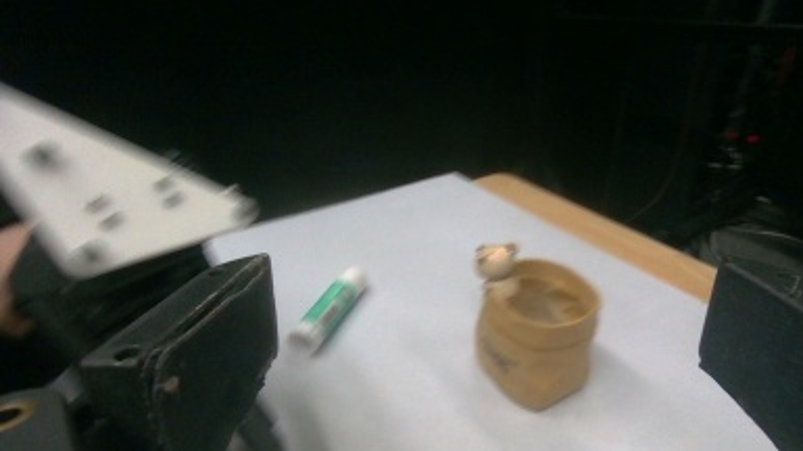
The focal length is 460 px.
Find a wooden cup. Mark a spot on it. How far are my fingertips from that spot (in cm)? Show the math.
Where the fingertips would meet: at (477, 274), depth ≈ 11.2 cm
Wooden cup: at (537, 333), depth ≈ 27.4 cm
Ahead = object depth − fingertip depth = 27.4 − 11.2 = 16.2 cm
Right of the fingertips ≈ 4.9 cm
Down from the fingertips ≈ 4.5 cm
Distance = √(ahead² + right² + down²) = √(16.2² + 4.9² + 4.5²) = 17.5 cm
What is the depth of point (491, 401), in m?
0.319
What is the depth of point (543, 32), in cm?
148.1
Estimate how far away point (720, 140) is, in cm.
174.3
